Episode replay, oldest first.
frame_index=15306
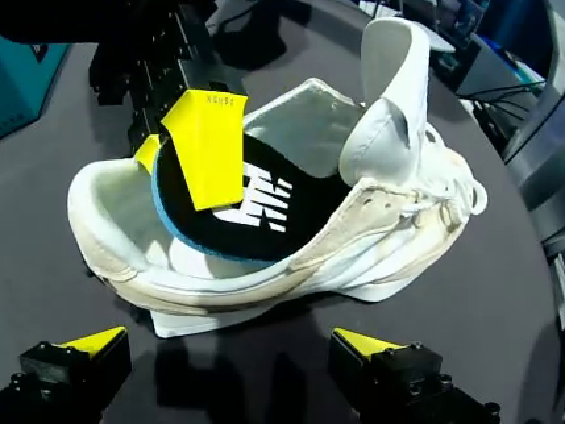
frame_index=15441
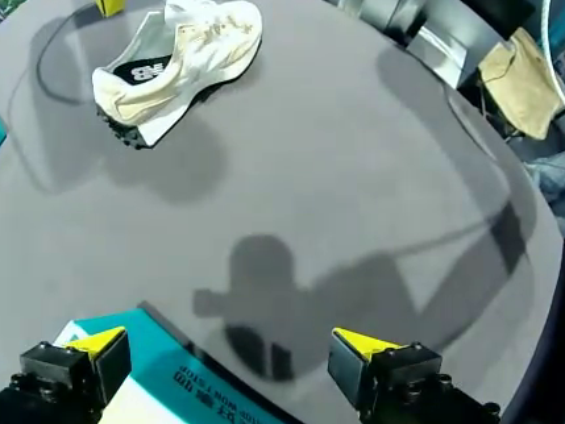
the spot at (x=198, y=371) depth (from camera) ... 23 cm
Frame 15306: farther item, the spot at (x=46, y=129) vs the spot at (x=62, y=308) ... the spot at (x=46, y=129)
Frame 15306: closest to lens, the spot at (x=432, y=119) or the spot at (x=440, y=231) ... the spot at (x=440, y=231)
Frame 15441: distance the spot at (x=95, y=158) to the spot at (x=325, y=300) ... 35 cm
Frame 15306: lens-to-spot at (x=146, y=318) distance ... 17 cm
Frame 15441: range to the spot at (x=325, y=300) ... 31 cm
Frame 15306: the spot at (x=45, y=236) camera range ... 18 cm
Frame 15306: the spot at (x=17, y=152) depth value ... 21 cm
